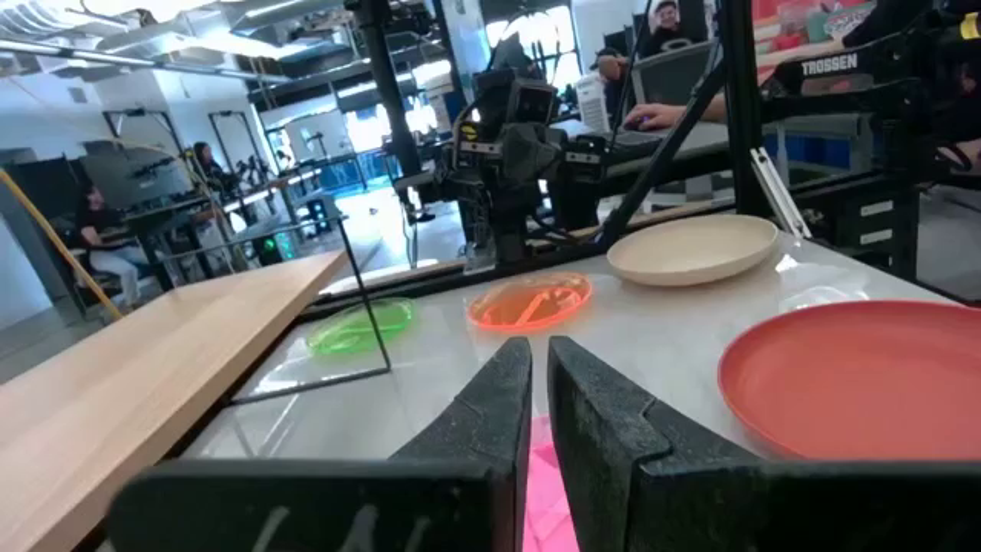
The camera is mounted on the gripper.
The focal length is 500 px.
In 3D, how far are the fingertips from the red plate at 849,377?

34.9 cm

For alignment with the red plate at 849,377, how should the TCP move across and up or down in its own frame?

24.4 cm right, 13.1 cm down

